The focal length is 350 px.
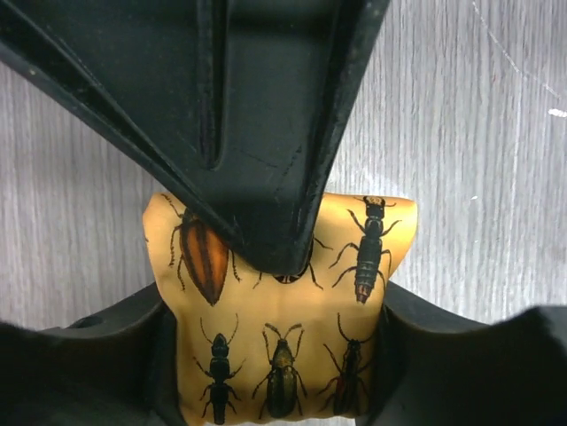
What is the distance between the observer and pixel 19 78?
144 millimetres

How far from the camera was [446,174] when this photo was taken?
0.513 feet

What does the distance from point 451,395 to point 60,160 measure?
16.2cm

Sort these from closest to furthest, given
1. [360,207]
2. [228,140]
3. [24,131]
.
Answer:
[228,140], [360,207], [24,131]

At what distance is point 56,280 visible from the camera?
15.0cm

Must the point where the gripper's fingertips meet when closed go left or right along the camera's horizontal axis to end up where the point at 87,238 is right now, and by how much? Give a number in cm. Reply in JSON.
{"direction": "left", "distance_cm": 8.2}

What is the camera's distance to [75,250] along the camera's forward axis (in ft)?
0.493

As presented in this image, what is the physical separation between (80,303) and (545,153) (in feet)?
0.724

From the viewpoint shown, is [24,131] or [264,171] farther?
[24,131]

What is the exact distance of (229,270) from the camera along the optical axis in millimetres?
85

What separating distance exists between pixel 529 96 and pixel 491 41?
3.0 centimetres

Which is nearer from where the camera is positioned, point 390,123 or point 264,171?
point 264,171

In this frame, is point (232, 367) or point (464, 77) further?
point (464, 77)

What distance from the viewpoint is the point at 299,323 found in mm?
88

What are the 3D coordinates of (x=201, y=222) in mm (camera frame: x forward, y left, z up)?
(83, 20, -2)

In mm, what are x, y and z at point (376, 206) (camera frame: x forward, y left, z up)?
(87, -23, 2)

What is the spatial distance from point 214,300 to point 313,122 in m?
0.050

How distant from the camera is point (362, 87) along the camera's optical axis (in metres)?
0.152

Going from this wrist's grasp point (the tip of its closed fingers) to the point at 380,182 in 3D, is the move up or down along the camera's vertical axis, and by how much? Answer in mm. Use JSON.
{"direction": "up", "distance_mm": 33}

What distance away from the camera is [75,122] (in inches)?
5.77

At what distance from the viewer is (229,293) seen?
86 mm

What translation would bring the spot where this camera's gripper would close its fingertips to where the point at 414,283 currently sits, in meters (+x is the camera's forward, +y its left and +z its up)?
(0.010, -0.063, -0.013)

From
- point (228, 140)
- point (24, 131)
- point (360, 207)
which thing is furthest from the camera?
point (24, 131)

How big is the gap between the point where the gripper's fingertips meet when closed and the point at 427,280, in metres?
0.071

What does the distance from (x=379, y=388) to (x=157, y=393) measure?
0.053 metres

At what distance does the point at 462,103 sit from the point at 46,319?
8.17 inches

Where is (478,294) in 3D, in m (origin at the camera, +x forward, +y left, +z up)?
(0.161, -0.091, -0.037)
